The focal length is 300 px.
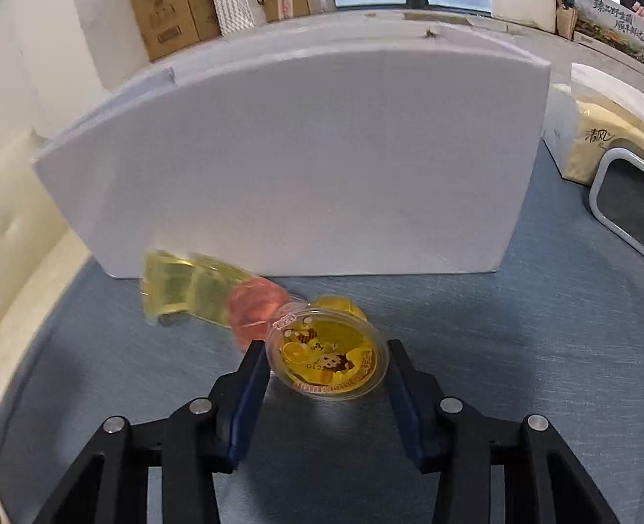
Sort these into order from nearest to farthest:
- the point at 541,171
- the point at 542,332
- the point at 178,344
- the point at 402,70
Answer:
the point at 402,70 < the point at 542,332 < the point at 178,344 < the point at 541,171

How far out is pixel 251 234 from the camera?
0.509 feet

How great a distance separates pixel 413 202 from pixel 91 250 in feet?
0.741

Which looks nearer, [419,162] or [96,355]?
[419,162]

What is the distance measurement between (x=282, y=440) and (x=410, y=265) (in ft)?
0.364

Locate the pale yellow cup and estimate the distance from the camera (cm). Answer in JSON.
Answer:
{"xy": [182, 290], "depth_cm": 16.1}

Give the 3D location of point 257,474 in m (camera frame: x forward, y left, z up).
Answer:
(0.106, 0.028, -0.092)

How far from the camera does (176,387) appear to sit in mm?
139

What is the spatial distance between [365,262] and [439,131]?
8.2cm

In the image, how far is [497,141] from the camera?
99 millimetres

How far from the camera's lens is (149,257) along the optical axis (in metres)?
0.158

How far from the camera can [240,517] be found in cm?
9.1

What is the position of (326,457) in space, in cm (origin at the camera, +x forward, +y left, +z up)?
(10.9, -0.2, -8.3)

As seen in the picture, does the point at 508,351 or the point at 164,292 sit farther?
the point at 164,292

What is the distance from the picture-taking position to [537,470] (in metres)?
0.045

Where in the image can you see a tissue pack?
(613, 128)

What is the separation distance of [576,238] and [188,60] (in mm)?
397

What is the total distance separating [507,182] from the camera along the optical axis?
112mm

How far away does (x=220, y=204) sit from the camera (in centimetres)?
14.0
